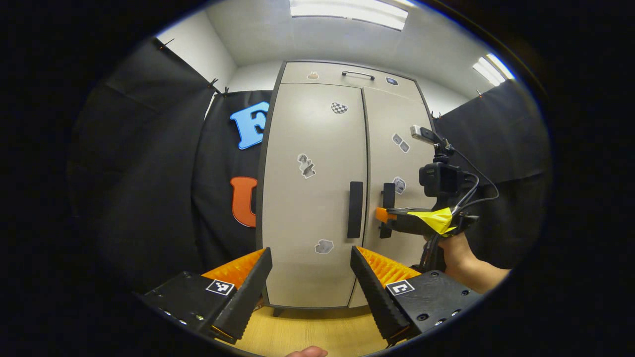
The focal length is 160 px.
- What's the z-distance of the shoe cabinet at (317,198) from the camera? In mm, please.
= 354
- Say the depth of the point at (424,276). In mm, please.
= 63
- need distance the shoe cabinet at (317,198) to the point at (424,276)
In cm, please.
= 29.9
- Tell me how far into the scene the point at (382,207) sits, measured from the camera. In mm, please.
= 355
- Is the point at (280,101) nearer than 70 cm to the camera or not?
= Yes.
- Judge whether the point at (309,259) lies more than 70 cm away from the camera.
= No.
